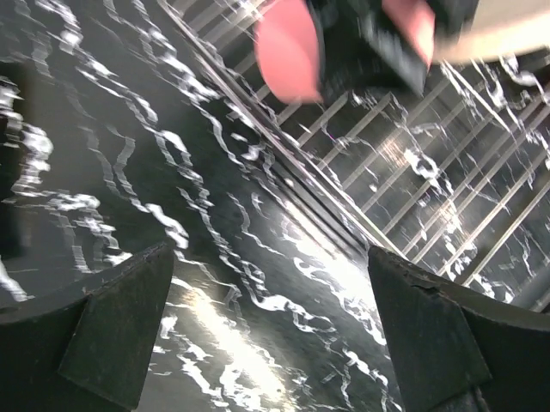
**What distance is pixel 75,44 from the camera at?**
0.323 meters

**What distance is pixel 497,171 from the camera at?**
0.377 meters

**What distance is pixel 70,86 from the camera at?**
0.320 meters

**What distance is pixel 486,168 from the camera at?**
0.375 meters

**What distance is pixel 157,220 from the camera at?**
0.323 meters

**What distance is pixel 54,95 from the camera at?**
0.317 meters

